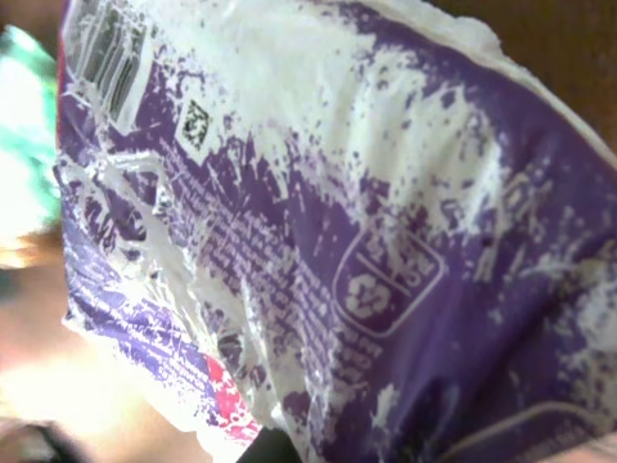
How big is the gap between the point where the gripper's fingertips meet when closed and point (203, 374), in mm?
38

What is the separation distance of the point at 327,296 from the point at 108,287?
7.8cm

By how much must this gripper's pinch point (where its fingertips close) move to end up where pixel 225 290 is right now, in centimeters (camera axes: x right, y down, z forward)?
(-2.4, -2.2, -0.6)

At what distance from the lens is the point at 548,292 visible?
58mm

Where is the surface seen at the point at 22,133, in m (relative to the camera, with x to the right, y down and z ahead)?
(-0.197, -0.068, 0.302)

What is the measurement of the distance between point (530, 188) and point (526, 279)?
0.044 ft

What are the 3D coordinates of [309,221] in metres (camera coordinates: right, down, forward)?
(0.000, -0.002, 0.076)

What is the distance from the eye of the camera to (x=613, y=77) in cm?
9.2

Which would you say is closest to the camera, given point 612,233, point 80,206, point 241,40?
point 612,233

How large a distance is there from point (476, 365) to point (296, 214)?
40 mm

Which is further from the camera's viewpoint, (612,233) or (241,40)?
(241,40)

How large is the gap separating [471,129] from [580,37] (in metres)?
0.061

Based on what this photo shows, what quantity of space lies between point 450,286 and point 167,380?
91 millimetres

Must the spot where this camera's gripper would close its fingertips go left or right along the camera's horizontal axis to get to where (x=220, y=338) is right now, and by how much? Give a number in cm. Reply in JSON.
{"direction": "left", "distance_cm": 2.6}

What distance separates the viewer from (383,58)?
0.071 metres

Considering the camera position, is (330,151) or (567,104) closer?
(330,151)

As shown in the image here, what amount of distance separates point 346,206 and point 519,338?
0.034m

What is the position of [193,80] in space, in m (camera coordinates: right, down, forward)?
(-0.025, -0.033, 0.094)

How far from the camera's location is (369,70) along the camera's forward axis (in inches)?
2.81

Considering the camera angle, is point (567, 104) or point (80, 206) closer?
point (567, 104)

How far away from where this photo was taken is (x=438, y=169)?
0.209 feet

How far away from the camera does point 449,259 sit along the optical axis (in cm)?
6.3

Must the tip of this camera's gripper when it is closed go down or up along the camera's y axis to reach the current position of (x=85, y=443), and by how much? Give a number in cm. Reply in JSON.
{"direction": "down", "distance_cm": 23.9}

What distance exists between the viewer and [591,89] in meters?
0.096

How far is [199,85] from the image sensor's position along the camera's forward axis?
92mm

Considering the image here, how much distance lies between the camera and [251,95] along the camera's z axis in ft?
0.275

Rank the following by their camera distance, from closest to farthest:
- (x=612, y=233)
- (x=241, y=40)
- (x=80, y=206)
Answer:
(x=612, y=233) → (x=241, y=40) → (x=80, y=206)
